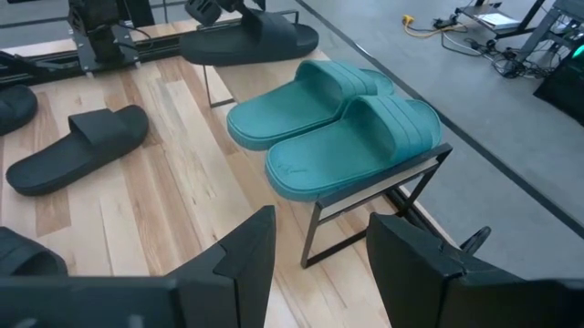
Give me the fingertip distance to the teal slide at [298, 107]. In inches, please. approximately 12.4 in
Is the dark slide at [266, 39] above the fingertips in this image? yep
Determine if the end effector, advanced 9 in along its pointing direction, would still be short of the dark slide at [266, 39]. yep
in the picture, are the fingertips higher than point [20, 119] nope
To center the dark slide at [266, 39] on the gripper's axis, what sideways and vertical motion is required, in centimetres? 5.5 cm to the left / 7.8 cm up
